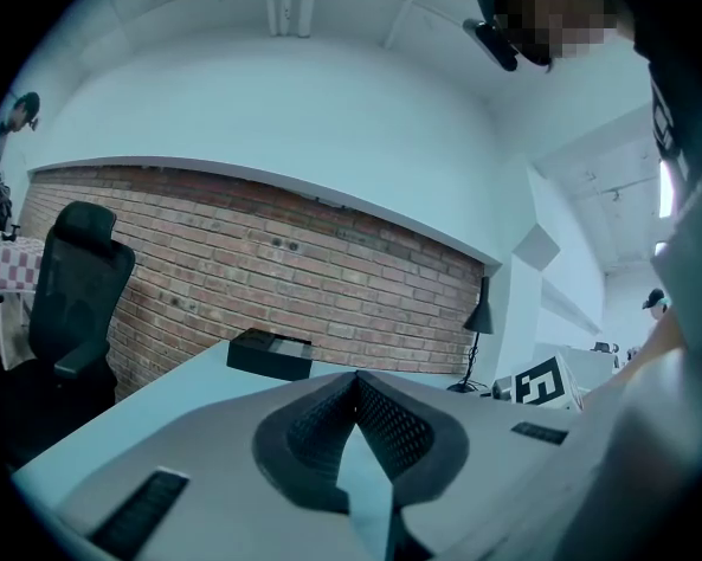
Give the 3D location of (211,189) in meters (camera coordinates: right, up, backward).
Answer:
(-0.610, 0.396, -0.616)

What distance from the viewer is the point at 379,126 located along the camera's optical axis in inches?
26.36

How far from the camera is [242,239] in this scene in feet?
2.114

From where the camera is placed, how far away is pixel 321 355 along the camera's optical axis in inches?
27.01

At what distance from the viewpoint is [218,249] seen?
62.0 centimetres

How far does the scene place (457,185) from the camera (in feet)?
2.458

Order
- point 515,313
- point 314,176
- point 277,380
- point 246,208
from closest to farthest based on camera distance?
point 277,380
point 314,176
point 246,208
point 515,313

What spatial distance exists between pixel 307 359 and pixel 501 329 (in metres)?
0.914

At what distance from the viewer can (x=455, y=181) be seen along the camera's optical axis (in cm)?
74.7

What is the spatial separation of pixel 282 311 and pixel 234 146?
683 millimetres

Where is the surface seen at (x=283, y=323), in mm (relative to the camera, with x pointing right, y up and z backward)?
(-264, -169, -663)

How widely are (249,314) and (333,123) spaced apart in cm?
86.4

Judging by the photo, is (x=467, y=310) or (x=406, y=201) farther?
(x=467, y=310)

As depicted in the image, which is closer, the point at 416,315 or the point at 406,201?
the point at 406,201

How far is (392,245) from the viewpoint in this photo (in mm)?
788

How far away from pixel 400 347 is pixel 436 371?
263 millimetres

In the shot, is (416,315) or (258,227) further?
(416,315)

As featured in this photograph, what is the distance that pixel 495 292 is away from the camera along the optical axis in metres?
0.798

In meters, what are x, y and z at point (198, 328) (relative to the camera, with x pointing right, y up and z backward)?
(-0.616, -0.191, -0.579)

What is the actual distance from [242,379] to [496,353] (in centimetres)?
106.7

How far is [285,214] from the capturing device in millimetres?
689

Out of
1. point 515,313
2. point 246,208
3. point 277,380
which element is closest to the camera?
point 277,380

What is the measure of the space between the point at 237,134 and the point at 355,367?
1.083 metres
